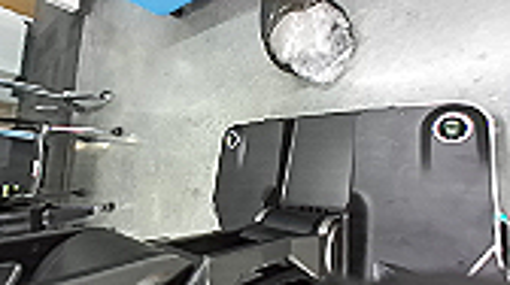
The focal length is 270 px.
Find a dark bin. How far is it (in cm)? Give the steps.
Position in the image: (268, 37)
Endpoints: (265, 42), (356, 42)
Apparent span = 356 − 265 = 91 px
True span ≈ 30.1 cm
Distance from the camera = focal length × true span ÷ apparent span = 270 × 30.1 ÷ 91 = 89.3 cm
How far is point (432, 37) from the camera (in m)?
0.78
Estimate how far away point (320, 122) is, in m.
0.72
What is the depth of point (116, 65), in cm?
201.6
